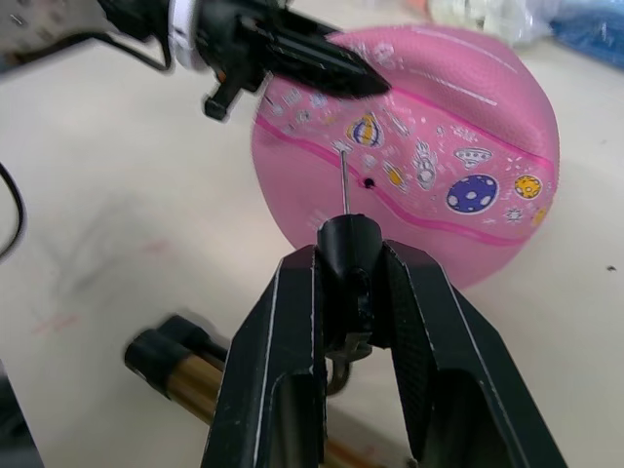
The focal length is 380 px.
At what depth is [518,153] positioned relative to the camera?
179 mm

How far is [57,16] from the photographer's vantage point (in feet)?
0.662

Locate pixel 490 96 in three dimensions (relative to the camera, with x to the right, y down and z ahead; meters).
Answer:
(0.082, -0.063, 0.176)

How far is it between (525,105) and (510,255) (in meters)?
0.072

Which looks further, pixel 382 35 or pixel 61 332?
pixel 61 332

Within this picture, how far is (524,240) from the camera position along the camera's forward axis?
185 millimetres

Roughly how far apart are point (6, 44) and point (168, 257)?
165mm

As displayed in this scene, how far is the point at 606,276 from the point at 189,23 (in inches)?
11.68

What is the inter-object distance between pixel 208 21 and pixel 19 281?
263 millimetres

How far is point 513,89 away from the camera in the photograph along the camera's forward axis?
0.575 feet

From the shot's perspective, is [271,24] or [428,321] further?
[271,24]

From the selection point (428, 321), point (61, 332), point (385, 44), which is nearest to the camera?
point (428, 321)

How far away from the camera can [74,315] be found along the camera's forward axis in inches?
10.79

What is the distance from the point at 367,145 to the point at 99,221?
0.847ft

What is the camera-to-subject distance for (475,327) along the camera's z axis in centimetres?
6.5

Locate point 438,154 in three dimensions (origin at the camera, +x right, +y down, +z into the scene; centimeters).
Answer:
(6.3, -3.9, 19.5)

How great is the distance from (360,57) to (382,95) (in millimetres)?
23

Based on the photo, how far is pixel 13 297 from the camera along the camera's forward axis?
294mm

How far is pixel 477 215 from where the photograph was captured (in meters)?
0.189

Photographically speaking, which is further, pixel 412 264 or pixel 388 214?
pixel 388 214

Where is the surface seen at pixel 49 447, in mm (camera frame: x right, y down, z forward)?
(-153, 125, 215)

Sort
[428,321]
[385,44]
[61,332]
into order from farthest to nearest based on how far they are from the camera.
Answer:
[61,332] > [385,44] > [428,321]

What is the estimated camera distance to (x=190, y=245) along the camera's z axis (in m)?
0.308
